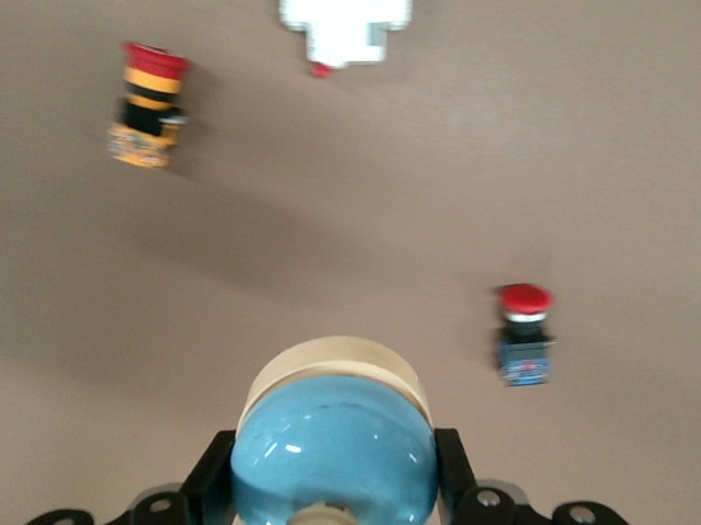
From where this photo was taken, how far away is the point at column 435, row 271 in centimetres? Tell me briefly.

It's roughly 39.1 centimeters from the lens.

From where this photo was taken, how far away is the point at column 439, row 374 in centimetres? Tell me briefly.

It's roughly 42.0 centimeters from the lens.

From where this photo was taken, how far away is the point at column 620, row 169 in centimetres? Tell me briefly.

It's roughly 36.4 centimeters from the lens.

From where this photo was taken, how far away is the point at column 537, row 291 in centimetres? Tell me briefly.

It's roughly 38.0 centimeters from the lens.

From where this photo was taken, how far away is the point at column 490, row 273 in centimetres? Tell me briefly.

It's roughly 39.1 centimeters from the lens.

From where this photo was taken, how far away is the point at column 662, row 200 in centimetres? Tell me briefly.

It's roughly 37.0 centimeters from the lens.

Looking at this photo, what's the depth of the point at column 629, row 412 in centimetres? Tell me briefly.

Around 43.0 centimeters.

